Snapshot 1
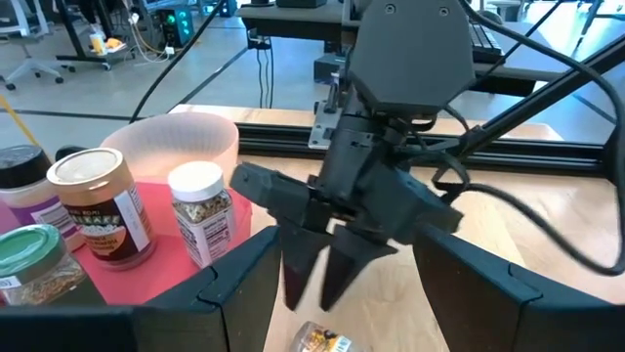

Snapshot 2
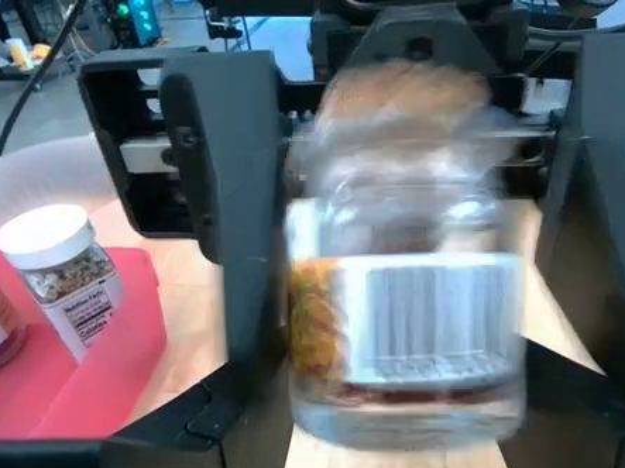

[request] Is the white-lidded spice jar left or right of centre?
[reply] left
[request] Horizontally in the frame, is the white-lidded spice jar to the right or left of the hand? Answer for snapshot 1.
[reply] left
